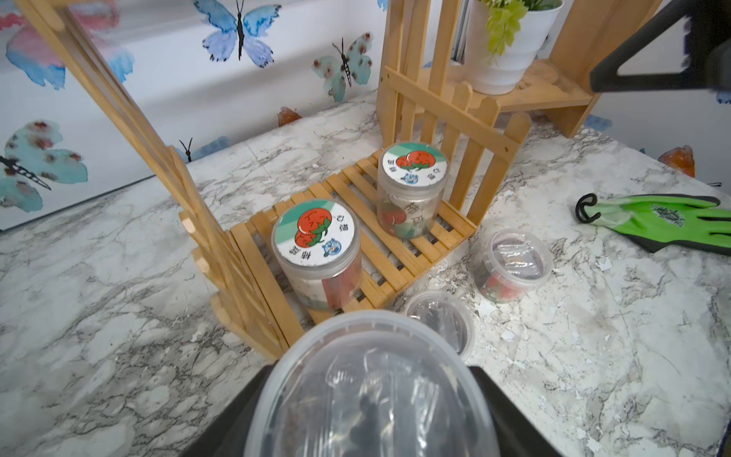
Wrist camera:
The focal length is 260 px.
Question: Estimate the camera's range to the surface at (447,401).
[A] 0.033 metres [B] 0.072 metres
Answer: [B] 0.072 metres

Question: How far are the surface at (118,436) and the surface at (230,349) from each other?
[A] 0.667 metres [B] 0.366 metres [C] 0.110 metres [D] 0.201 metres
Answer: [C] 0.110 metres

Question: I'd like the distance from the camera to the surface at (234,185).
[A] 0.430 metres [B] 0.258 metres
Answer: [A] 0.430 metres

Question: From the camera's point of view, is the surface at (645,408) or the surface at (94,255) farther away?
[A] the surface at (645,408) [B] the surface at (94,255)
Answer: [B] the surface at (94,255)

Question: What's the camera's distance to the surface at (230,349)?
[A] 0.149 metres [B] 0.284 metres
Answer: [B] 0.284 metres

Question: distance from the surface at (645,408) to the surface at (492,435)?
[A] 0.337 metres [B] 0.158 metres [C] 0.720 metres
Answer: [A] 0.337 metres

